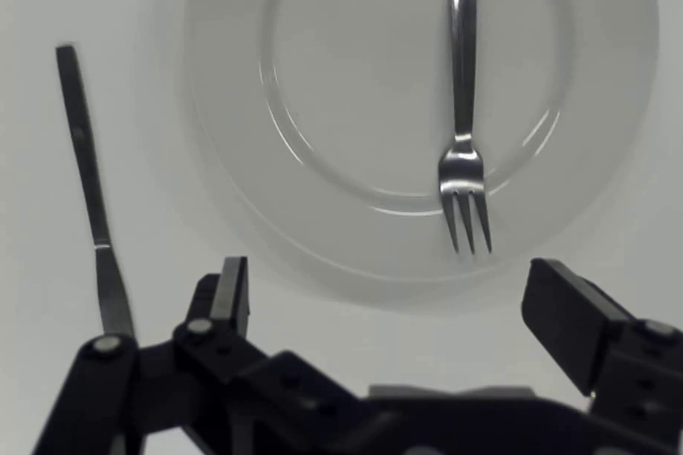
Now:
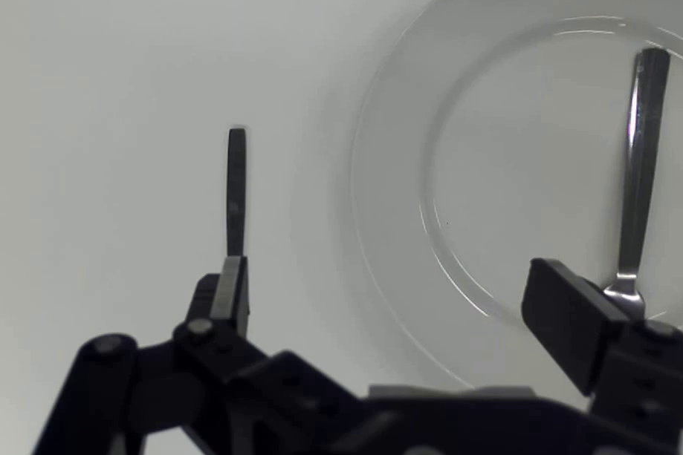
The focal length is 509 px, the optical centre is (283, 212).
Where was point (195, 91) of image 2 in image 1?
[7, 14]
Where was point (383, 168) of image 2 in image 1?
[223, 68]
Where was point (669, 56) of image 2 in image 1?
out of view
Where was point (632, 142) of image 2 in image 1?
[455, 6]
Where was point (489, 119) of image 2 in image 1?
[320, 2]
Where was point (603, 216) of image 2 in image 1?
[438, 83]
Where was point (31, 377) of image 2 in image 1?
out of view
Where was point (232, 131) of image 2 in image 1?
[59, 50]
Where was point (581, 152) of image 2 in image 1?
[410, 24]
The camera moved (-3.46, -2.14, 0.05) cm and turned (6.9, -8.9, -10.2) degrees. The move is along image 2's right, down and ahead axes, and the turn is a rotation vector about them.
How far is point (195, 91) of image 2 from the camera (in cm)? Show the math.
In image 1: (7, 14)
Lens distortion: small
Corrected for the turn = (7, 14) rotated by (-6.9, 8.9, 10.2) degrees = (140, 57)
Parallax in x = 140 - 195 = -55 px
Pixels from centre = 140 - 283 = -143 px
Depth = (focal length * move right - pixels from centre * move ahead) / parallax = (509 * (-3.46) - (-143) * 0.05) / (-55) = (-1761.14 - (-7.15)) / (-55) = -1753.99 / (-55) = 31.9 cm
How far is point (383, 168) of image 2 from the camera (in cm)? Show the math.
In image 1: (223, 68)
Lens distortion: small
Corrected for the turn = (223, 68) rotated by (-6.9, 8.9, 10.2) degrees = (323, 131)
Parallax in x = 323 - 383 = -60 px
Pixels from centre = 323 - 283 = 40 px
Depth = (focal length * move right - pixels from centre * move ahead) / parallax = (509 * (-3.46) - 40 * 0.05) / (-60) = (-1761.14 - 2) / (-60) = -1763.14 / (-60) = 29.4 cm
